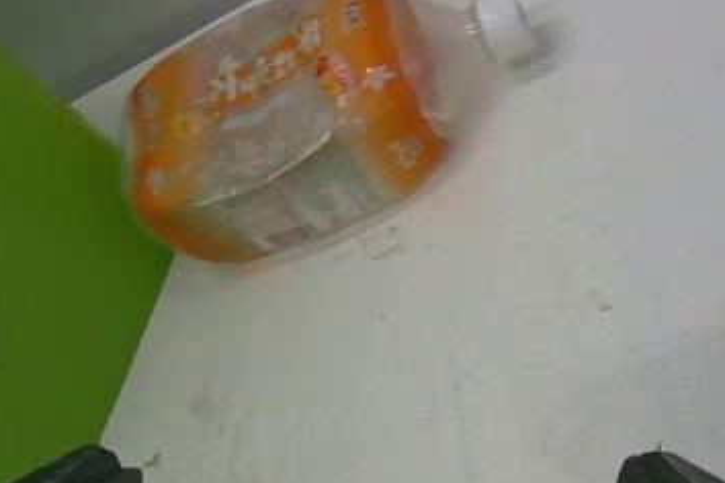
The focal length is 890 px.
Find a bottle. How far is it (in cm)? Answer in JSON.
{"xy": [293, 117], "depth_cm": 39.1}
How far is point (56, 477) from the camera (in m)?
0.123
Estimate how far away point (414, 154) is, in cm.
39.8
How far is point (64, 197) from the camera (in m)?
0.431
